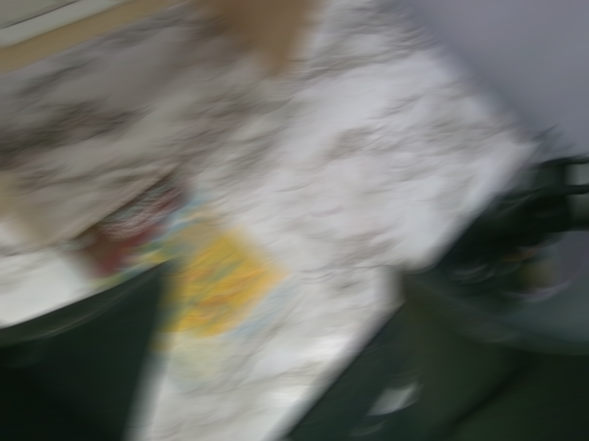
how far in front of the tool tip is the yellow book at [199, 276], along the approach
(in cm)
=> Around 10.9cm
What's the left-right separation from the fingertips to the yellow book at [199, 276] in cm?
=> 9.0cm left
